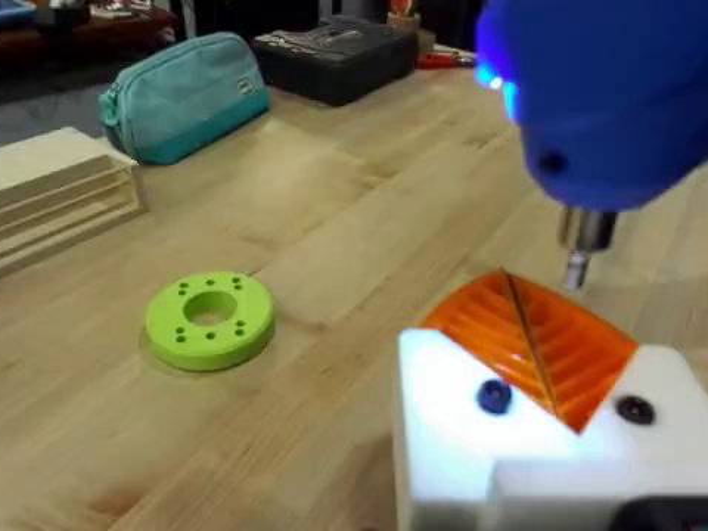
Let me know whether the point at (148, 49) is farther from the camera than 3000 mm.
[1] Yes
[2] No
2
What's the camera depth reading for the point at (419, 71)?
[1] 902 mm
[2] 469 mm
1
does the point at (80, 118) exceed 600 mm in distance from the camera
[1] No
[2] Yes
2
Less than 170 mm from the camera: is that where the point at (9, 396) is?
[1] No
[2] Yes
1
Is the point at (350, 158) located more distant from the camera compared to the point at (676, 226)?
[1] Yes
[2] No
1
